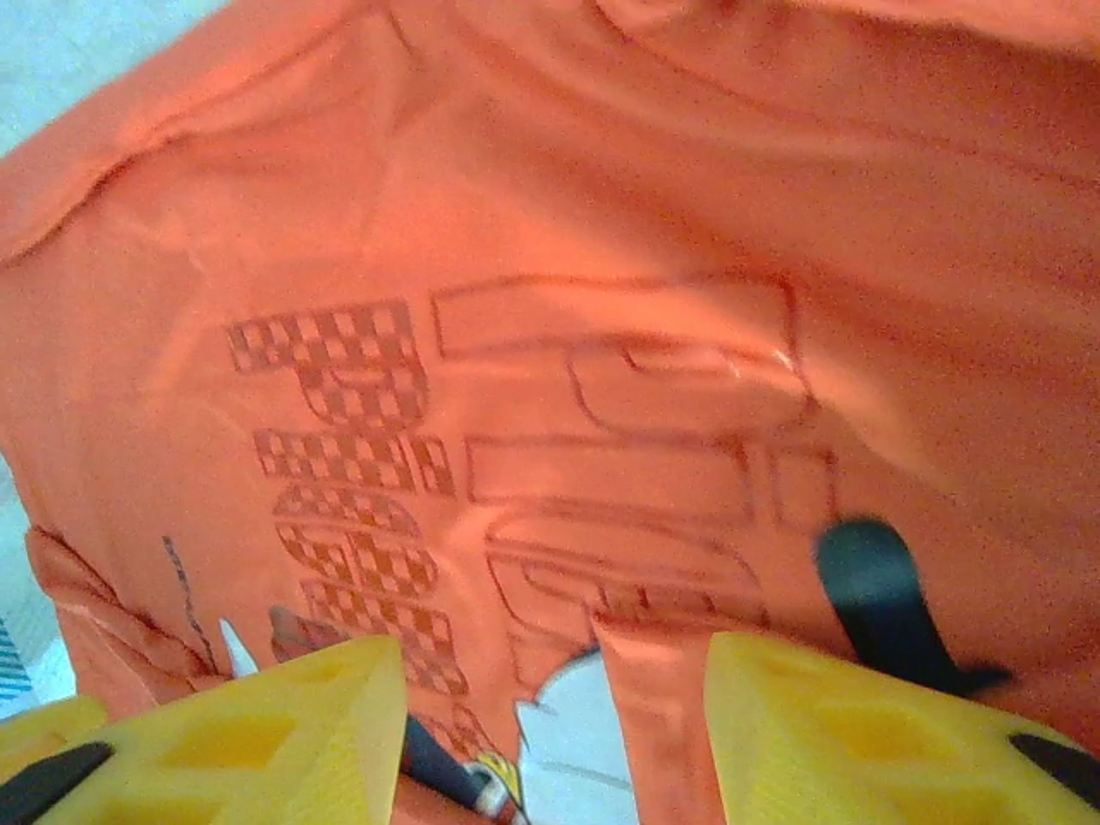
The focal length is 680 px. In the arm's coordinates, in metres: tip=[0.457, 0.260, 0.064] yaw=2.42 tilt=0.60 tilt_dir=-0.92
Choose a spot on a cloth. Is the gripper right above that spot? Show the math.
Cloth: at (490, 334)
Going straight down, the gripper lands at: (684, 532)
Error right in the image ~ -0.044 m
Error up in the image ~ 0.033 m
Image right, in the arm's axes = (cos(yaw), sin(yaw)) = (cos(2.42), sin(2.42)) = (-0.751, 0.661)
Image up, in the arm's axes = (-sin(yaw), cos(yaw)) = (-0.661, -0.751)
Move = error right * image right + error up * image up = -0.044 * (-0.751, 0.661) + 0.033 * (-0.661, -0.751) = (0.011, -0.054) m
New position = tip + move = (0.457, 0.260) + (0.011, -0.054) = (0.468, 0.206) m
Length of the move = sqrt(0.011**2 + (-0.054)**2) = 0.055 m
Lined up (within 0.02 m)? 0.055 >= 0.02, so no
